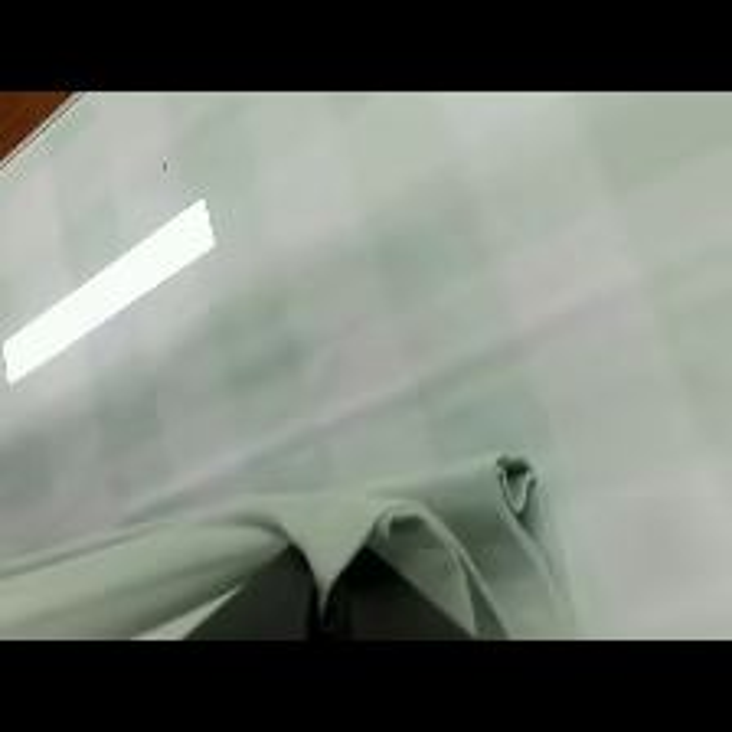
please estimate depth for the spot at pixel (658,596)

Around 20.6 cm

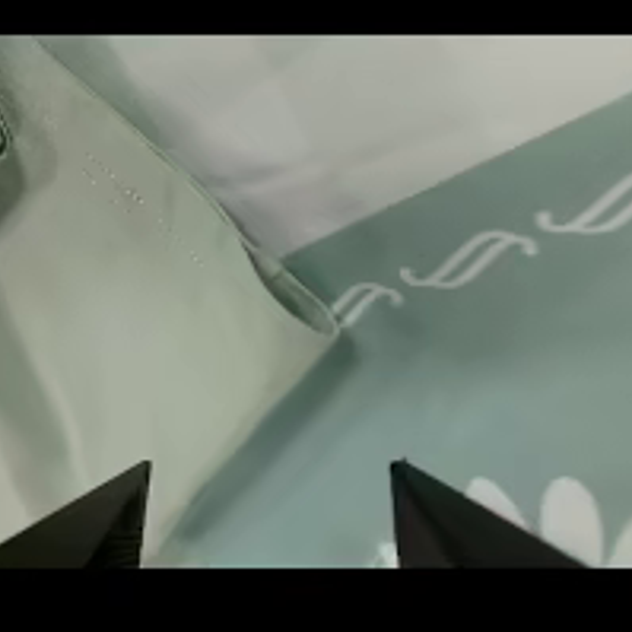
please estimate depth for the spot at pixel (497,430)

Around 19.1 cm

